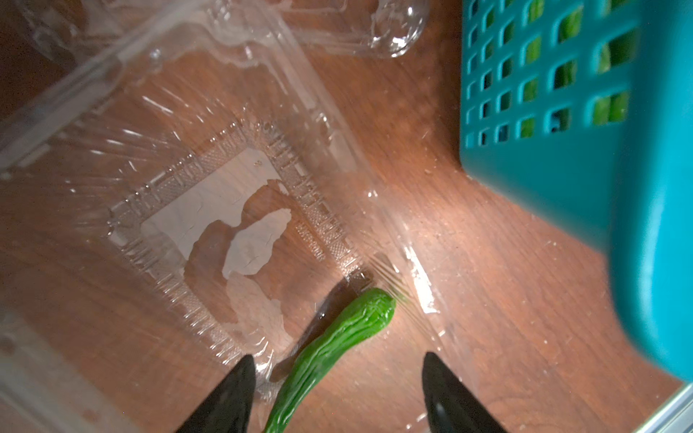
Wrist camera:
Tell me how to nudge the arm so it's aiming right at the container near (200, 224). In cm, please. left 7.6, up 2.7
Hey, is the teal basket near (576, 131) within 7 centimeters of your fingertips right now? No.
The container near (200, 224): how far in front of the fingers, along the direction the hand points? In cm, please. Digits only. 5.2
